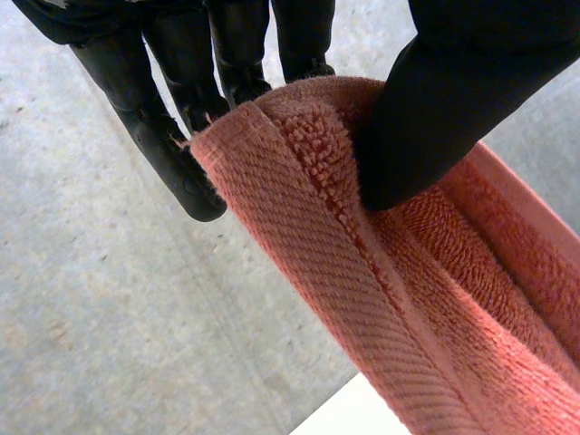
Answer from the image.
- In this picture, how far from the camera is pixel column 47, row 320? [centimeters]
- About 58.5 centimeters from the camera.
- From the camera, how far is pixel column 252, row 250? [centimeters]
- The depth is 73.3 centimeters.
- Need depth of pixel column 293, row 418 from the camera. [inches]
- Pixel column 293, row 418 sits about 29.3 inches away.
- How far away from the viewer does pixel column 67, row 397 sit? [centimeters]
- The depth is 58.2 centimeters.
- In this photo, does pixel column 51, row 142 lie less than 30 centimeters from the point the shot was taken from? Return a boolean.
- false
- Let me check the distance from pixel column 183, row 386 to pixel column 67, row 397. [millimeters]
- 187 millimeters or so.
